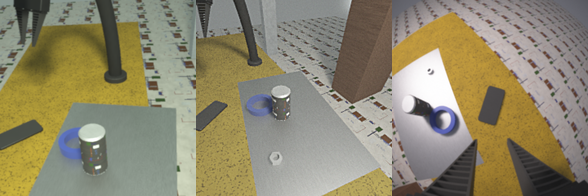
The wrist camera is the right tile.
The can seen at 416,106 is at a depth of 0.29 meters.
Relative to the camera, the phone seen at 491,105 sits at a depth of 0.40 meters.
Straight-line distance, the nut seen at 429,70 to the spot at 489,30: 1.49 meters.
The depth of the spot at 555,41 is 1.54 meters.
